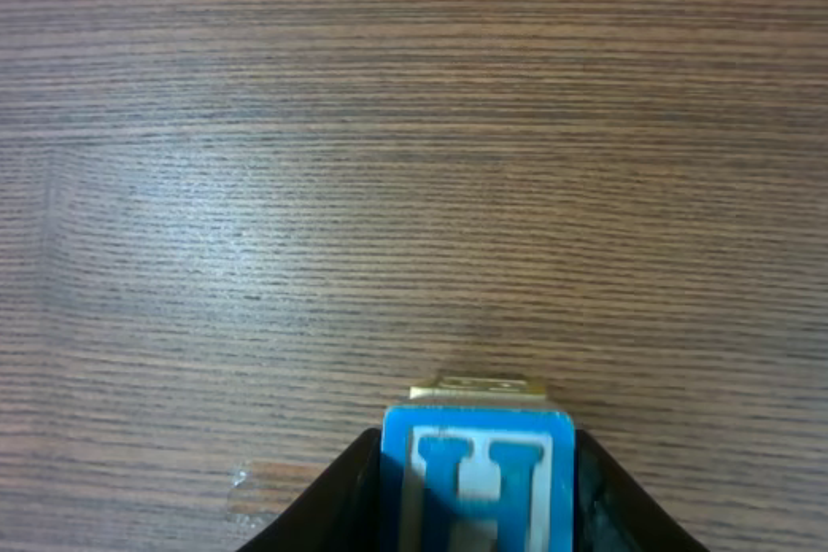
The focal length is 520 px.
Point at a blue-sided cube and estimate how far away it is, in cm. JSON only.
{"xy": [475, 490], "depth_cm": 8.0}
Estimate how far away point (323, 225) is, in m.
0.147
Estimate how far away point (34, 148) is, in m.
0.156
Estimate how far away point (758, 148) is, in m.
0.139
